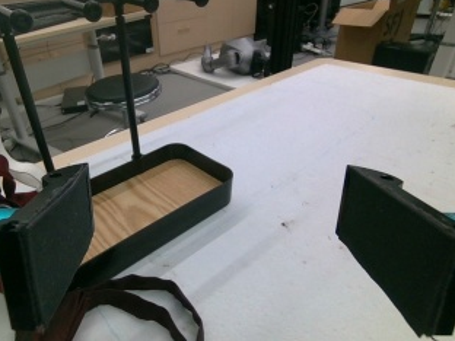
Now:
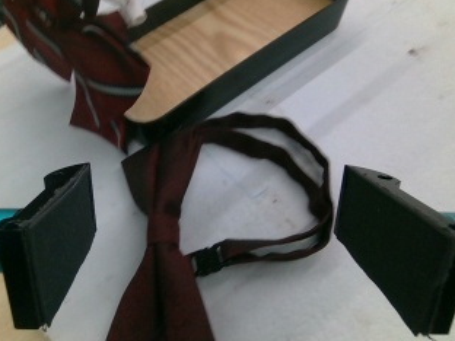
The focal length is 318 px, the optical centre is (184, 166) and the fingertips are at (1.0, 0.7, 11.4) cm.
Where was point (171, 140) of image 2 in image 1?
[64, 300]
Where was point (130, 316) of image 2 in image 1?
out of view
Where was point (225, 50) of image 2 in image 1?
[134, 220]
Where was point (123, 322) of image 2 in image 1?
out of view
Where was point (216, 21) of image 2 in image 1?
[132, 196]
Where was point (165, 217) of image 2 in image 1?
out of view
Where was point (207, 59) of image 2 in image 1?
[118, 227]
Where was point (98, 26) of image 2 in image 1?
[8, 205]
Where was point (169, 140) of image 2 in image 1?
[65, 301]
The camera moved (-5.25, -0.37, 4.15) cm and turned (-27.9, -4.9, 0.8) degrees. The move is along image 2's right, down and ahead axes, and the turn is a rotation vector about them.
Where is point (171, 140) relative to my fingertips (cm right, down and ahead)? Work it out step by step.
Same point in image 1: (64, 300)
Lens distortion: small
With the camera's turn undone = (64, 300) rotated by (27.9, 4.9, -0.8) degrees = (103, 138)
Disparity in x = 103 - 171 = -68 px
Pixels from centre = 103 - 184 = -81 px
Depth = (focal length · move right - pixels from centre · move ahead) / disparity = (318 · (-5.25) - (-81) · 4.15) / (-68) = (-1669.5 - (-336.15)) / (-68) = -1333.35 / (-68) = 19.6 cm
Right of the camera = (x - centre x) · depth / focal length = (171 - 184) · 19.6 / 318 = -0.8 cm
Down from the camera = (y - centre y) · depth / focal length = (140 - 166) · 19.6 / 318 = -1.6 cm
Offset = (right, down, depth) - fingertips = (-0.8, -1.6, 19.6) - (1.0, 0.7, 11.4) = (-1.8, -2.3, 8.2) cm
Is that point where the fingertips would close? no
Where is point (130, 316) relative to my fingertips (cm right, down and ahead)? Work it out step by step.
Same point in image 1: out of view, so can't triangulate
Depth ≈ 14.8 cm
Right of the camera = (x - centre x) · depth / focal length = (130 - 184) · 14.8 / 318 = -2.5 cm
Down from the camera = (y - centre y) · depth / focal length = (316 - 166) · 14.8 / 318 = 7.0 cm
Offset = (right, down, depth) - fingertips = (-2.5, 7.0, 14.8) - (1.0, 0.7, 11.4) = (-3.5, 6.3, 3.4) cm
Is that point where the fingertips would close? no
